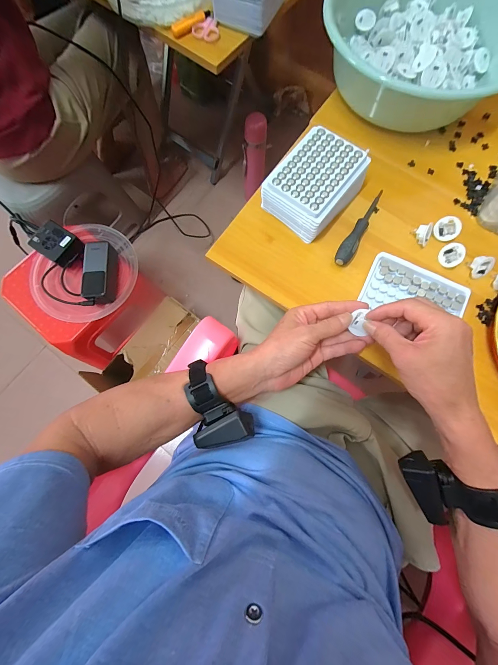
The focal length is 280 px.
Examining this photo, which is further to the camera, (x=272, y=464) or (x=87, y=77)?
(x=87, y=77)

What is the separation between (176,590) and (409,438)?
37.3cm

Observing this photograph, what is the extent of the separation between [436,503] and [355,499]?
0.08 m

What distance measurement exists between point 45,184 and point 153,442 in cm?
63.1

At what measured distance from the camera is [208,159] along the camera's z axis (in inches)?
36.21

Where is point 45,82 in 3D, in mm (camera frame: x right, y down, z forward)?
(-360, -442, 491)

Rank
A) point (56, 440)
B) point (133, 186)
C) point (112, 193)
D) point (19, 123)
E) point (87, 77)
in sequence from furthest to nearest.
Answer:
point (133, 186) > point (112, 193) > point (87, 77) > point (19, 123) > point (56, 440)

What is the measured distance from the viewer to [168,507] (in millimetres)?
222

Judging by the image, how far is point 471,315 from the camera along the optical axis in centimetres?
38.4

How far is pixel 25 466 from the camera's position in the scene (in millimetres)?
231

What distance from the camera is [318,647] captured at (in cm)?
18.1

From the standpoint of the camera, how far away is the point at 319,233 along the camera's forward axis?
412 millimetres

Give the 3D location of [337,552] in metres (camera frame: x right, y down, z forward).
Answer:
(0.082, 0.202, 0.255)

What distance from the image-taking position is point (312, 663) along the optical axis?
0.17 metres

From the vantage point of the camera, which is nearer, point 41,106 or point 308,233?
point 308,233

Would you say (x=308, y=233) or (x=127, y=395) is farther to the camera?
(x=308, y=233)

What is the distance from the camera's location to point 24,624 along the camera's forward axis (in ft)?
0.48

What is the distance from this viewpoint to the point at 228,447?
13.19 inches

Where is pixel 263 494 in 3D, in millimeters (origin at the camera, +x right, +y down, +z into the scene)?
(14, 159, 272)

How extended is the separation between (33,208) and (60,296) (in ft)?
0.68

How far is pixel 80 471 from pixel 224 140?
36.32 inches

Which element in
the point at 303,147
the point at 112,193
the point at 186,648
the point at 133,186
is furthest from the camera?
the point at 133,186

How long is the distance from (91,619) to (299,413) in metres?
0.27
